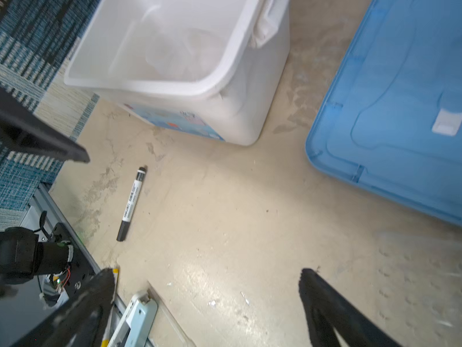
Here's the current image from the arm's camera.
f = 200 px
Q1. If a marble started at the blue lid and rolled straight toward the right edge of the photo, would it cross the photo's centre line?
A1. no

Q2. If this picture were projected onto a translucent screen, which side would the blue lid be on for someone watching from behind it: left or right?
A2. left

